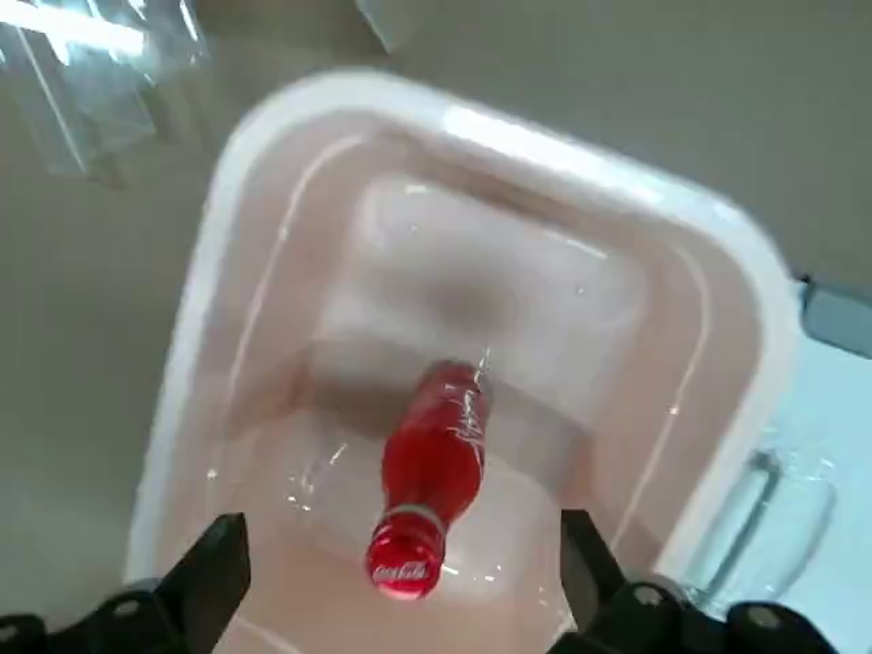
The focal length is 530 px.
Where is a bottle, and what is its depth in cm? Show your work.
Location: (433, 453)
Endpoints: (381, 472), (478, 488)
Span in the image = √((478 - 381)² + (488 - 472)²) = 98 px
Physical span ≈ 4.6 cm
Distance from the camera = focal length · physical span / span in the image = 530 · 4.6 / 98 = 24.9 cm
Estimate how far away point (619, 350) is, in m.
0.337
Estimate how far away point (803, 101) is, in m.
0.298
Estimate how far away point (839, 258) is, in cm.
31.4
